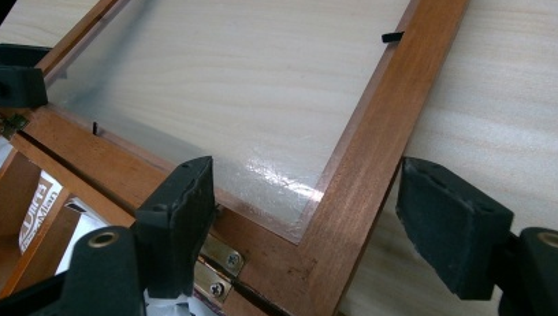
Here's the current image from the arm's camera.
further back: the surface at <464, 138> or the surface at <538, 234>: The surface at <464, 138>.
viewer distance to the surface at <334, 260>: 3.4 inches.
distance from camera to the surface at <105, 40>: 10.5 inches.
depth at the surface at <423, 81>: 4.2 inches.
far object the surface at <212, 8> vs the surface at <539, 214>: The surface at <212, 8>.
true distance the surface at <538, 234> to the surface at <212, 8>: 9.0 inches.
